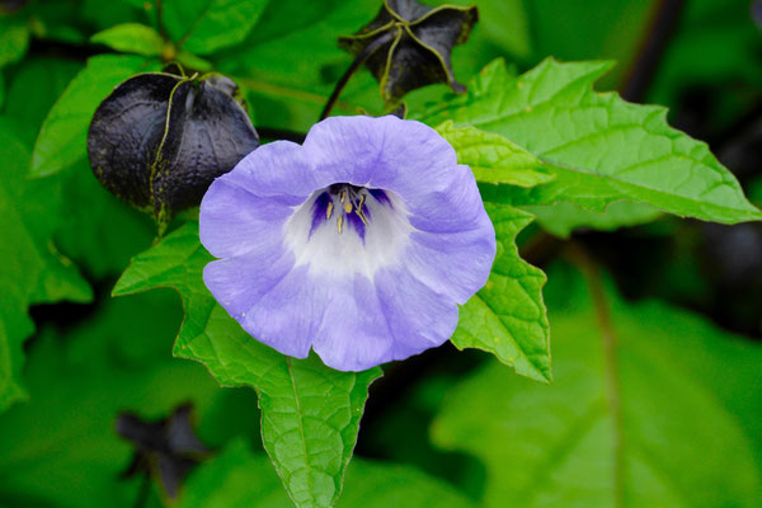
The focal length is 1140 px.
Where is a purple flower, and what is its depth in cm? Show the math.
Position in the image: (348, 241)
Edges: (211, 252), (493, 229)
Apparent size = √((493 - 211)² + (252 - 229)²) = 283 px
Real size ≈ 3.9 cm
Distance from the camera = focal length · real size / apparent size = 1140 · 3.9 / 283 = 15.7 cm
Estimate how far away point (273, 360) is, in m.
0.164
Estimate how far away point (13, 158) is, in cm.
18.9
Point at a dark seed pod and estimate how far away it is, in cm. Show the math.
Position in the image: (168, 140)
Edges: (93, 170), (244, 109)
Apparent size = √((244 - 93)² + (170 - 109)²) = 163 px
Real size ≈ 2.2 cm
Distance from the camera = focal length · real size / apparent size = 1140 · 2.2 / 163 = 15.4 cm
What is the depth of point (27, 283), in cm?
18.7
